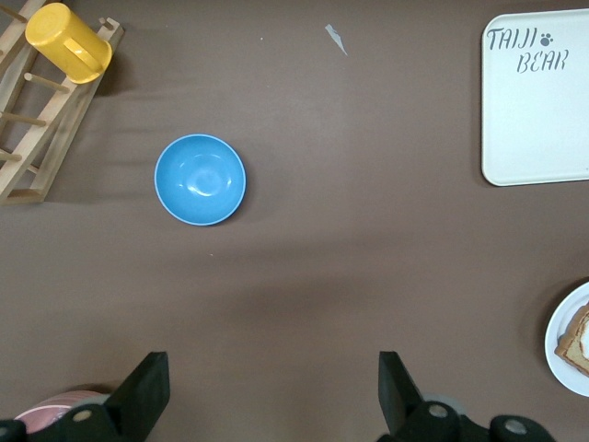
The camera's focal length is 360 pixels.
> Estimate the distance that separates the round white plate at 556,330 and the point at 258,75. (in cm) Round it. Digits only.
66
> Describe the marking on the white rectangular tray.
It has the words "TAIIM BEAR" in dark lettering with a small paw print.
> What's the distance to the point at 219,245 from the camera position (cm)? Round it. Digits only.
59
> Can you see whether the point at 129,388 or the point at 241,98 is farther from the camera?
point at 241,98
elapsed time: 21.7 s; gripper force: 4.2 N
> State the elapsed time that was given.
The elapsed time is 21.7 s.
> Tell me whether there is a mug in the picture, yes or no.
Yes, there is.
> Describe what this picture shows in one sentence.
Seen from above, a brownish-grey surface holds a blue bowl, a wooden rack with a yellow mug, a white tray, a pink item and a plate of bread, with dark gripper parts at the bottom edge.
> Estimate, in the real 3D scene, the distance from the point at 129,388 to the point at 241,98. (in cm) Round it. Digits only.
51
